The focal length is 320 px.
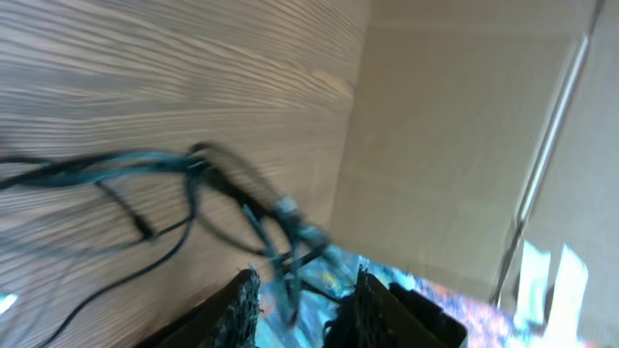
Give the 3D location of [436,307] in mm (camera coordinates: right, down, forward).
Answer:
(89, 94, 219)

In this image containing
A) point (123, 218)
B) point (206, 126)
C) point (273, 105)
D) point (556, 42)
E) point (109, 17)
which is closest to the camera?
point (109, 17)

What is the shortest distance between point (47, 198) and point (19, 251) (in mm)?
45

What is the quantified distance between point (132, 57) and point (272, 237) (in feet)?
1.330

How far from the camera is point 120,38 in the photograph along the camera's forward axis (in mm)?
271

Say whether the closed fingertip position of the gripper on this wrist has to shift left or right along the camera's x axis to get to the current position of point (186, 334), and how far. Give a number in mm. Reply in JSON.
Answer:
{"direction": "left", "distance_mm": 22}

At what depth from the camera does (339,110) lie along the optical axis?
2.455 feet

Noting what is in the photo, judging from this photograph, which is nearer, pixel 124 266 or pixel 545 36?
pixel 124 266

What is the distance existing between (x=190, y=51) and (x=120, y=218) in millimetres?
190

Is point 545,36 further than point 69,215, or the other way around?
point 545,36

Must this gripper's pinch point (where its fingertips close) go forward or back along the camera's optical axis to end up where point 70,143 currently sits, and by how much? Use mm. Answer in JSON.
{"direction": "forward", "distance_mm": 162}

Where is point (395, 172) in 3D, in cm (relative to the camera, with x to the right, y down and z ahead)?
(21.1, -0.5, 78.7)

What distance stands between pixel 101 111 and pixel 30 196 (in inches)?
3.38

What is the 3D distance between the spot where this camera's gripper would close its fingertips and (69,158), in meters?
0.264

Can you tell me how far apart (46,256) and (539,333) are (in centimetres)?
90.0

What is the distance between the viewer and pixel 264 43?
17.38 inches

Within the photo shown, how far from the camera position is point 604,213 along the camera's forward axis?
611 millimetres

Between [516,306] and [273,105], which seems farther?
[516,306]

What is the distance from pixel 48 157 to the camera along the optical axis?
247mm

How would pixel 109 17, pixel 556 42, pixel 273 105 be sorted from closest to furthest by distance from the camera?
1. pixel 109 17
2. pixel 273 105
3. pixel 556 42

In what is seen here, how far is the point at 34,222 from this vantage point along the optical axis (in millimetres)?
250

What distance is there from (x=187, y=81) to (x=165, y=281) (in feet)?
0.810

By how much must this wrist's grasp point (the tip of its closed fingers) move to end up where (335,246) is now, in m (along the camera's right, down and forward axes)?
(0.072, 0.175, 0.809)

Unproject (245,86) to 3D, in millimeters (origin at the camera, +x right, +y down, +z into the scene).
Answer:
(-89, -120, 430)

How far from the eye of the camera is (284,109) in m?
0.535

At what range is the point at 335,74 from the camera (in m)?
0.670

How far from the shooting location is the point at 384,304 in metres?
0.070
